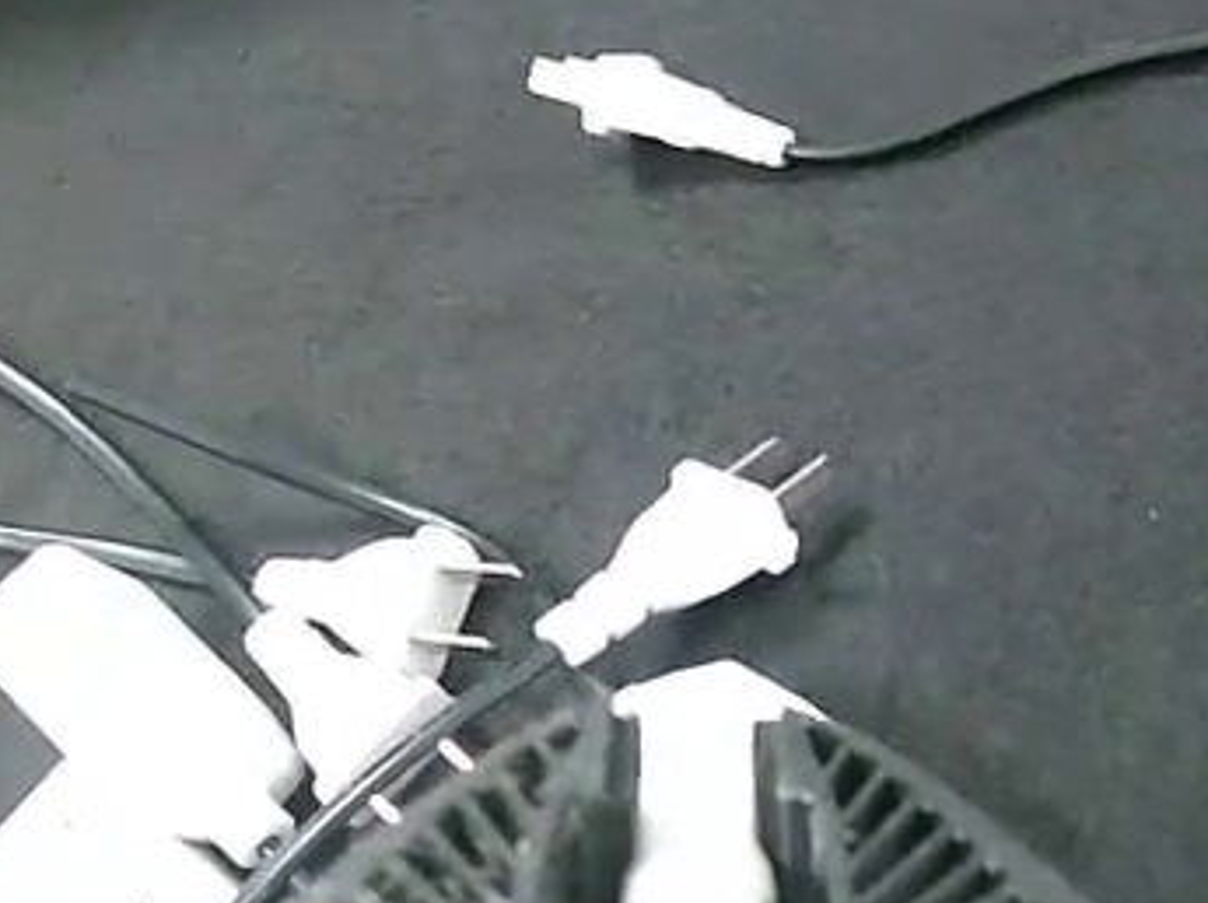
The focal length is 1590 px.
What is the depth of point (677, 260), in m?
0.28
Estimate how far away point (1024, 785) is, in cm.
21.3
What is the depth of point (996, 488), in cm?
23.6
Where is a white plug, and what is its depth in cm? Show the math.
Pixel: (625, 92)
Edge pixels: (532, 78), (790, 127)
Size in pixels = √((790 − 532)² + (127 − 78)²) = 263 px
Real size ≈ 4.9 cm
Distance = focal length × real size / size in pixels = 1590 × 4.9 / 263 = 29.6 cm
